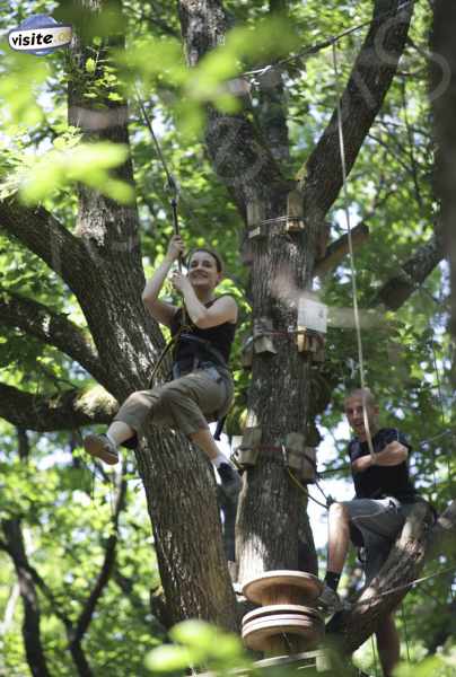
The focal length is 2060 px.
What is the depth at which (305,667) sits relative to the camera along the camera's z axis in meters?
8.23

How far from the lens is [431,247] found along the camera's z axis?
1630 cm

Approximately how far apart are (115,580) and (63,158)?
70.6 feet

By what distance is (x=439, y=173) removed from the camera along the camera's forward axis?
9.97 ft

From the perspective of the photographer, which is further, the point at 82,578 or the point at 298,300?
the point at 82,578

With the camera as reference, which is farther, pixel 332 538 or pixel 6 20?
pixel 6 20

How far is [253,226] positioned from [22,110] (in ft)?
22.1

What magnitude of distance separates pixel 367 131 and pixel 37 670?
30.2 feet

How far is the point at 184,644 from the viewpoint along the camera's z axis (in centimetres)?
354

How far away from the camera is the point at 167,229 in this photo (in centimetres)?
2184

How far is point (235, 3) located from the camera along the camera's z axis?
824 inches

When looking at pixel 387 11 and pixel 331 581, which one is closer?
pixel 331 581

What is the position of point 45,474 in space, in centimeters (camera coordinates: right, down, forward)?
(-216, 161, 2437)

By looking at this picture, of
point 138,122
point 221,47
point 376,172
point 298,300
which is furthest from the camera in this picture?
point 376,172

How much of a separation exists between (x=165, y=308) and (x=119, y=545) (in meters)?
15.8

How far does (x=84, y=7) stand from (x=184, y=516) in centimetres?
329

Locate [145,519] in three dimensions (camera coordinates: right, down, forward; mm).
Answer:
(-1042, 2275, 25875)

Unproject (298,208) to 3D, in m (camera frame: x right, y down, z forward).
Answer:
(0.42, -0.77, 12.12)

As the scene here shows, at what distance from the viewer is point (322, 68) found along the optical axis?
23.6 m

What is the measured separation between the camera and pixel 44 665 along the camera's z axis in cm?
2037

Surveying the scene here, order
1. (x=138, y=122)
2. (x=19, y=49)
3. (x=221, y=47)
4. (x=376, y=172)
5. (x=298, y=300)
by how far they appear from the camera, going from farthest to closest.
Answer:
(x=376, y=172), (x=138, y=122), (x=298, y=300), (x=19, y=49), (x=221, y=47)

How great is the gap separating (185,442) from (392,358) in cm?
717

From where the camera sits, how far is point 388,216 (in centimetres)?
2425
